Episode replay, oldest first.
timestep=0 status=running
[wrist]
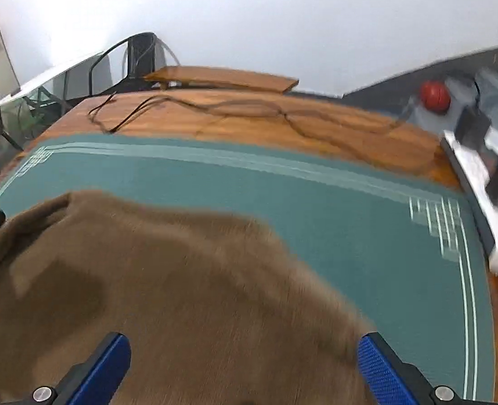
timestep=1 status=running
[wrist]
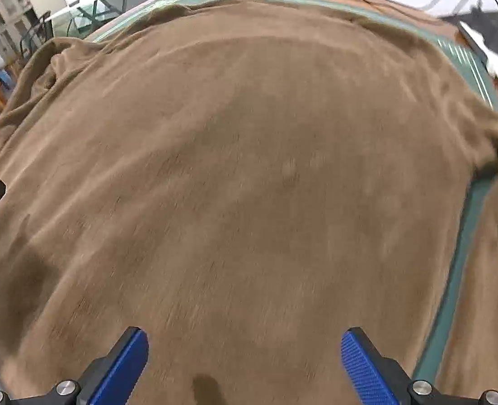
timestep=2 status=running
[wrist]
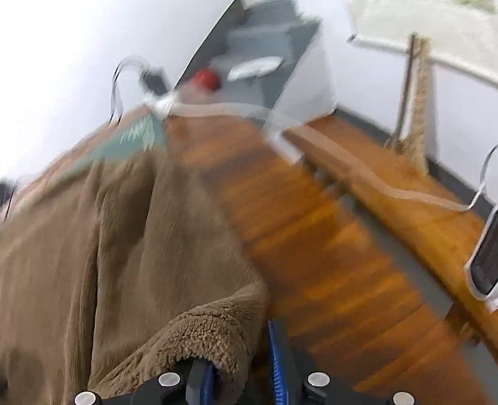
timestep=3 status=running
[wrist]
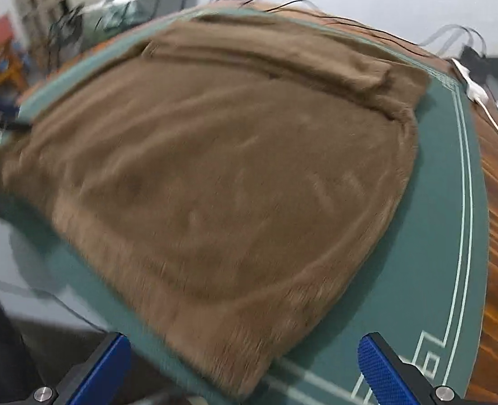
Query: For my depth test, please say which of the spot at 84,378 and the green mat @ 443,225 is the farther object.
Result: green mat @ 443,225
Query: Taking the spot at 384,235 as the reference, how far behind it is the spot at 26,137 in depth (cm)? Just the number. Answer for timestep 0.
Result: 198.4
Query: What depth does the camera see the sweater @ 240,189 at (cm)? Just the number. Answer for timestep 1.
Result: 16.3
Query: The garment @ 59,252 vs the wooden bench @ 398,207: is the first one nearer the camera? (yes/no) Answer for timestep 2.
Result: yes
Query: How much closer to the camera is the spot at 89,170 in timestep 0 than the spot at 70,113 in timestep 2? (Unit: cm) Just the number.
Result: 129.1
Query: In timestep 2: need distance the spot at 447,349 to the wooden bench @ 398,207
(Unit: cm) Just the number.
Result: 49.9
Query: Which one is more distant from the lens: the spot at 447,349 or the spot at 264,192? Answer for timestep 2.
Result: spot at 264,192
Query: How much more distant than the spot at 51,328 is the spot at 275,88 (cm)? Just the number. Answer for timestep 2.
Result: 110.1
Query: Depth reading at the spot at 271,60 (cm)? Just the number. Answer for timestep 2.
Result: 135.5
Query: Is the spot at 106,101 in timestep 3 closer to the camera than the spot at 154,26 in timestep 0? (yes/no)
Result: yes
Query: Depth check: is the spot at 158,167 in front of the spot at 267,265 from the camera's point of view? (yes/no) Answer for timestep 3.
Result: no
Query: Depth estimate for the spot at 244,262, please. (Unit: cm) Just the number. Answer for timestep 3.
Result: 19.4
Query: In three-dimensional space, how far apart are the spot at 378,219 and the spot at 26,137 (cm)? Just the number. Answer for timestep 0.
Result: 326.0
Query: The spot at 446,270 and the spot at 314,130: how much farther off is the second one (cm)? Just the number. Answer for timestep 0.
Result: 18.1
